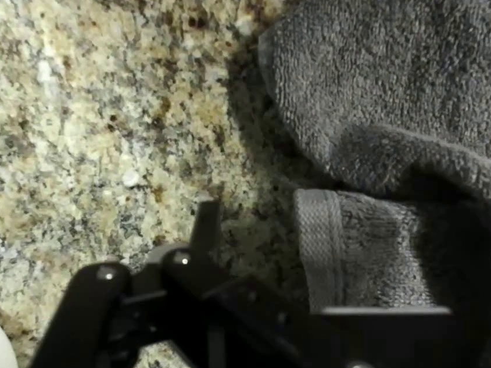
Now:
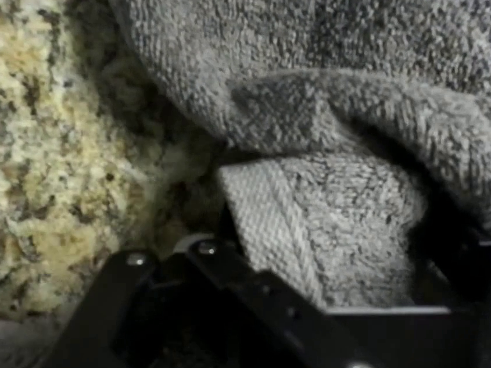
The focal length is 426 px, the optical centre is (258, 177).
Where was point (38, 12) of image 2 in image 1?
[216, 80]
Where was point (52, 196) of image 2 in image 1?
[240, 204]
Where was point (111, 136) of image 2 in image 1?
[274, 161]
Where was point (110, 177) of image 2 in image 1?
[275, 188]
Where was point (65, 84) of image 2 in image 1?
[240, 128]
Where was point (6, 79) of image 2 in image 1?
[202, 130]
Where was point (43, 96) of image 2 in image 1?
[227, 138]
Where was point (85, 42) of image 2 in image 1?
[250, 97]
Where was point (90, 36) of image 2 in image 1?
[252, 93]
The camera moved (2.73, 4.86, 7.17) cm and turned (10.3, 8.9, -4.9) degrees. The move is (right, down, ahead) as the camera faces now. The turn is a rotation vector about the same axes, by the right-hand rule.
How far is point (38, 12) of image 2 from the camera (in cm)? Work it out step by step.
In image 1: (216, 80)
Lens distortion: small
With the camera's turn undone = (216, 80) rotated by (-10.3, -8.9, 4.9) degrees = (155, 151)
Parallax in y = 151 − 12 = 139 px
Pixels from centre = 151 − 177 = -26 px
Depth = (focal length × move down − pixels from centre × move ahead) ÷ parallax = (426 × 4.86 − (-26) × 7.17) ÷ 139 = (2070.36 − (-186.42)) ÷ 139 = 2256.78 ÷ 139 = 16.2 cm
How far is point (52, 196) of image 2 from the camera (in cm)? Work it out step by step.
In image 1: (240, 204)
Lens distortion: small
With the camera's turn undone = (240, 204) rotated by (-10.3, -8.9, 4.9) degrees = (165, 279)
Parallax in x = 165 − 52 = 113 px
Pixels from centre = 165 − 258 = -93 px
Depth = (focal length × move right − pixels from centre × move ahead) ÷ parallax = (426 × 2.73 − (-93) × 7.17) ÷ 113 = (1162.98 − (-666.81)) ÷ 113 = 1829.79 ÷ 113 = 16.2 cm
